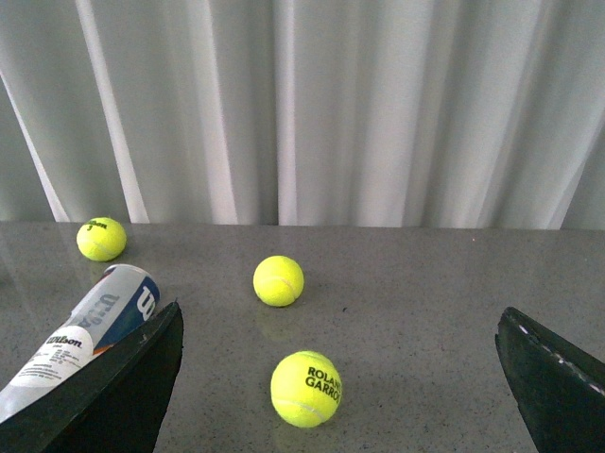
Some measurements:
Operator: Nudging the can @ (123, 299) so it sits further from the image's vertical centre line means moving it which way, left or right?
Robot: left
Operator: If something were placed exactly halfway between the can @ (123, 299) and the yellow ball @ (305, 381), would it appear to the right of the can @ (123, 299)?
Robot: yes
